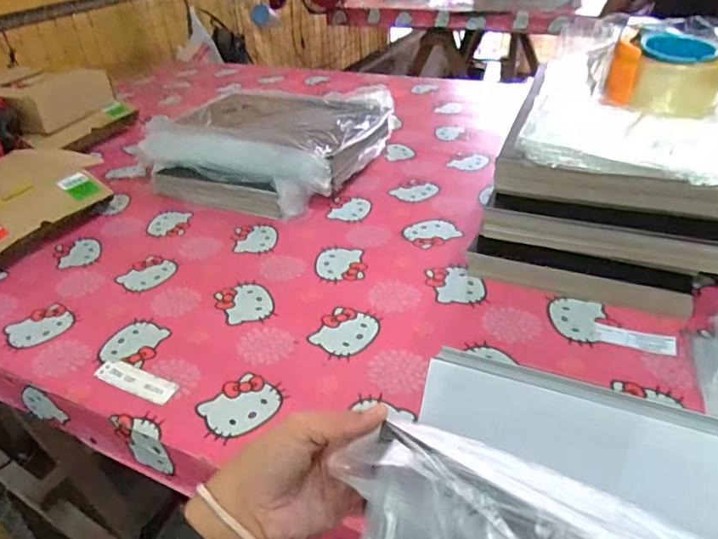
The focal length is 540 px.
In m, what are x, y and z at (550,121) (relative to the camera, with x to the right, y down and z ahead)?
(0.208, -0.161, 0.599)

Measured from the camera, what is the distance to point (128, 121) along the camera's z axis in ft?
3.974

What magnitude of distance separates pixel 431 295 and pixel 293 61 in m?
1.943

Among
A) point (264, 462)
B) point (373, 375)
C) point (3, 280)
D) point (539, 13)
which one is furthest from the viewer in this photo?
point (539, 13)

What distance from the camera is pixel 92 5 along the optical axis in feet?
5.021

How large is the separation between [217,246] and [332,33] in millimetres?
2039

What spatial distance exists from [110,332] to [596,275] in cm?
60.6

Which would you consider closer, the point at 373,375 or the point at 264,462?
the point at 264,462

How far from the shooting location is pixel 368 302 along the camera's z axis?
689 millimetres

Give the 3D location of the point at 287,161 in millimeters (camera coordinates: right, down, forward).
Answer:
(-114, -171, 855)

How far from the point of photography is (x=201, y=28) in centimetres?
182.5

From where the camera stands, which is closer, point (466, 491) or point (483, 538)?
point (483, 538)

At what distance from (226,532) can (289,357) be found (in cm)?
31.6

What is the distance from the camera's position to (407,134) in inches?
44.82

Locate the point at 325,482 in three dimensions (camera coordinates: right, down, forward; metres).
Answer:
(-0.022, 0.135, 0.341)

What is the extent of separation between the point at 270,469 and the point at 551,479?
0.509 feet

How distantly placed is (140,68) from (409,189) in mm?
1145

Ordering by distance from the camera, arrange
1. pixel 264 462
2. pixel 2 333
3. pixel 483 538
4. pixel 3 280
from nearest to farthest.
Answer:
pixel 483 538 → pixel 264 462 → pixel 2 333 → pixel 3 280

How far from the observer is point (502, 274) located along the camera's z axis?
0.707m

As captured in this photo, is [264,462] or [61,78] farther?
[61,78]

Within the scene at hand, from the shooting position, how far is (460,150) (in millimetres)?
1060

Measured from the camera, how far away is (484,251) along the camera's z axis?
0.708 meters

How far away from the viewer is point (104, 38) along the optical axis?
1553mm
